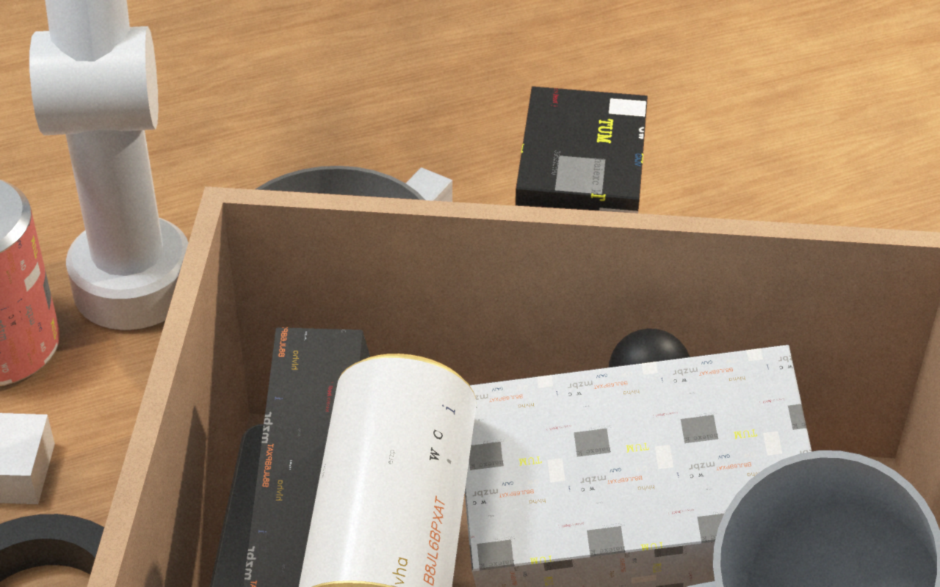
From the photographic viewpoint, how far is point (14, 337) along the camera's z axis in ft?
3.30

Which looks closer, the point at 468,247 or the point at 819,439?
the point at 468,247

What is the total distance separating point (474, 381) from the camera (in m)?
0.98

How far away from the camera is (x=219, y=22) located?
129.3 centimetres

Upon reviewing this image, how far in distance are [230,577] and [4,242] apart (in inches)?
10.67

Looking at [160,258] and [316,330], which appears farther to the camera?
[160,258]

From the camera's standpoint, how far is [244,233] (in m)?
0.91

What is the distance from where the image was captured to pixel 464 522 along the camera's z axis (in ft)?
3.14

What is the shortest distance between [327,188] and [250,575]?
1.181 ft

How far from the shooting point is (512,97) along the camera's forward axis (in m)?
1.23

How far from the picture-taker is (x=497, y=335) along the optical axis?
949 mm

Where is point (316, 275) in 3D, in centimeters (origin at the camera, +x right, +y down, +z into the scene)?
(-8.3, -1.0, 92.8)

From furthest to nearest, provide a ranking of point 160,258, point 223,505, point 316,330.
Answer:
1. point 160,258
2. point 223,505
3. point 316,330

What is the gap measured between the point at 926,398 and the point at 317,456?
13.04 inches

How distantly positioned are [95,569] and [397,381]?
155 millimetres

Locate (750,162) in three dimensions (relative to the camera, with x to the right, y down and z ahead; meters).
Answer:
(0.193, -0.090, 1.182)

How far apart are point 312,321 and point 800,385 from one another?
27.4 cm

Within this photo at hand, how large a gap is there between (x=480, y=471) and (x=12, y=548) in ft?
0.92

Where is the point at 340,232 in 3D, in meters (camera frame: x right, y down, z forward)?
(-0.068, -0.032, 0.903)

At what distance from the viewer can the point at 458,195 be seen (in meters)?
1.16

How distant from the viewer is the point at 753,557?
76.9 centimetres

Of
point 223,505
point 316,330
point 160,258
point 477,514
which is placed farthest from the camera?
point 160,258
